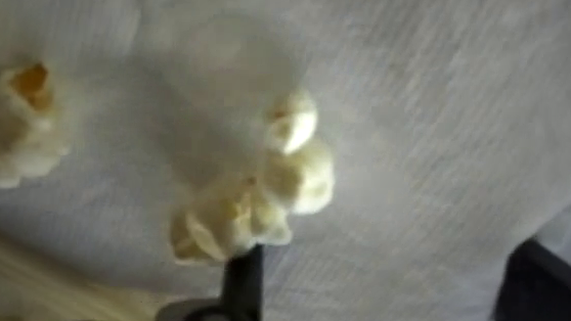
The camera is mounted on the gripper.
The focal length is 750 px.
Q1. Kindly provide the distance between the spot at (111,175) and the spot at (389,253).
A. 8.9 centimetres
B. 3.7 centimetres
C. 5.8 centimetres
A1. C

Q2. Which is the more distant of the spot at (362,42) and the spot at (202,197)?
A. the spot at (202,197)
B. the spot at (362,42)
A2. A

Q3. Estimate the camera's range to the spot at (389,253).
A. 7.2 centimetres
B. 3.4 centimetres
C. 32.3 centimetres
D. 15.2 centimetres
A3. D

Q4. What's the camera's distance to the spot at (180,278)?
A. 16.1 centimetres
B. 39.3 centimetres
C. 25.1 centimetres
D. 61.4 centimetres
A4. A

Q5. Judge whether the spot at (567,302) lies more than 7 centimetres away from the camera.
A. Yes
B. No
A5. A

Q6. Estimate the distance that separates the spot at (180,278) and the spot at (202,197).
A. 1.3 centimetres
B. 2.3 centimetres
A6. B

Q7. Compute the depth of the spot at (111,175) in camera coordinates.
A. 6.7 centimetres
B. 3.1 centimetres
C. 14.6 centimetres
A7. C

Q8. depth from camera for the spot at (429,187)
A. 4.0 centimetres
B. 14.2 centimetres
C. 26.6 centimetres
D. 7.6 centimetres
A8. B

